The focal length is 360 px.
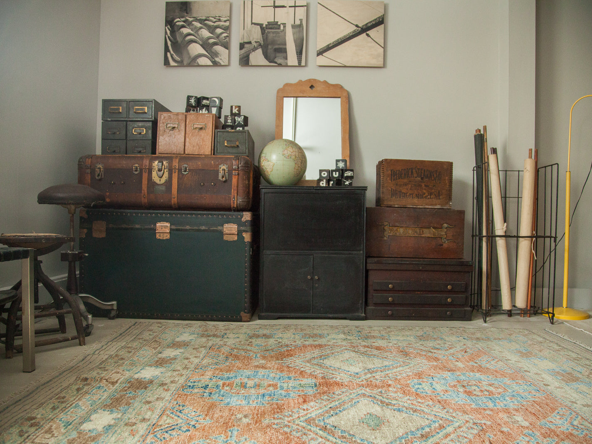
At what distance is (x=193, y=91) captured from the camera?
359 centimetres

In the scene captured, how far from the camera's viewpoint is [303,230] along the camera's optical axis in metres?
2.86

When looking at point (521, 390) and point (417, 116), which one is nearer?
point (521, 390)

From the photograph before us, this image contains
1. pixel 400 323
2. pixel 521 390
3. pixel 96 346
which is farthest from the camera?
pixel 400 323

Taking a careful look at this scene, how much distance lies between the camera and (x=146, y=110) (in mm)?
2966

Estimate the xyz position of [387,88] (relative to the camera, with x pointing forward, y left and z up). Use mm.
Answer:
(3540, -903, 1313)

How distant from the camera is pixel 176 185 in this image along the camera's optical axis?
283 centimetres

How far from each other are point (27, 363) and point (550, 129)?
440cm

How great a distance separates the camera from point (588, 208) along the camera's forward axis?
11.3 ft

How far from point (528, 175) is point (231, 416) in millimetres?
2930

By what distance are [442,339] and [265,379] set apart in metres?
1.27

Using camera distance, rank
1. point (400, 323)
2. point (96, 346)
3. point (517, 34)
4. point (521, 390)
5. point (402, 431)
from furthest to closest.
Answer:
point (517, 34), point (400, 323), point (96, 346), point (521, 390), point (402, 431)

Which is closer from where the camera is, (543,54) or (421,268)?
(421,268)

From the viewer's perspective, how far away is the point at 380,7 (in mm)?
3493

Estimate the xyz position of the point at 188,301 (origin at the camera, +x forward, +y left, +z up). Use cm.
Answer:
(279, 82, -61)

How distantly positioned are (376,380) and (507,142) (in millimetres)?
2729

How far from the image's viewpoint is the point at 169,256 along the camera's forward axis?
110 inches

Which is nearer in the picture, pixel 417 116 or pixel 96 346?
pixel 96 346

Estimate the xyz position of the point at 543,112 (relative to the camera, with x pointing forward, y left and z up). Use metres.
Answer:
(3.45, -2.38, 1.05)

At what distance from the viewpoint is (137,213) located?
282cm

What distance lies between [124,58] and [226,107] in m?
1.12

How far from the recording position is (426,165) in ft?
10.2

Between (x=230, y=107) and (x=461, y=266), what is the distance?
8.11ft
